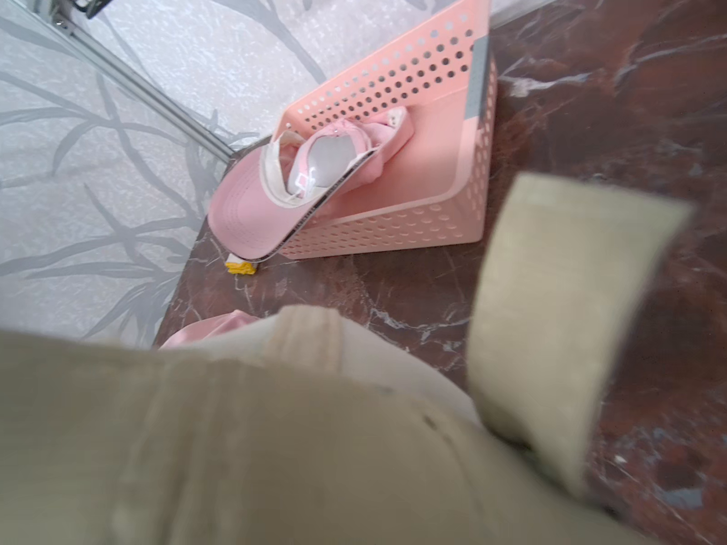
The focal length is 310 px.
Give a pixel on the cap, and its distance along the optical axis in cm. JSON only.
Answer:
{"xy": [247, 448], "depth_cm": 5.6}

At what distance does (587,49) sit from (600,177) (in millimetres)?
133

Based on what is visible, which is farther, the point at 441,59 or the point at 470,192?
the point at 441,59

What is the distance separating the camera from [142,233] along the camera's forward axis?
2.209ft

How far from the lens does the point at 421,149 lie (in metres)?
0.366

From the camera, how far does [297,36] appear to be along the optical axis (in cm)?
48.0

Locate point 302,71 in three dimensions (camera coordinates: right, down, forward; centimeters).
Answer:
(-10.9, -33.0, 53.6)

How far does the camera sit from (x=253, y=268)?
0.485 m

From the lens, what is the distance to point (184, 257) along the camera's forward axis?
744mm

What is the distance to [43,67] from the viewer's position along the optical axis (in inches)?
21.29

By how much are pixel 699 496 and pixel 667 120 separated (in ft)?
0.743

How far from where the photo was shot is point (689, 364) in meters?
0.187

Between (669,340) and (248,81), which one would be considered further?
(248,81)

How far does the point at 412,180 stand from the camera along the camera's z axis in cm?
35.6

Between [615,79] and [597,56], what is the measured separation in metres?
0.035

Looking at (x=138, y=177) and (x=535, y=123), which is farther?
(x=138, y=177)

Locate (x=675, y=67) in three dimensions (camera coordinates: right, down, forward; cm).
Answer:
(23.4, -14.4, 25.0)

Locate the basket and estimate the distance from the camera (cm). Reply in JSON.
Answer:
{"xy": [388, 226], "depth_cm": 28.3}

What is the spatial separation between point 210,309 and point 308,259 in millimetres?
243
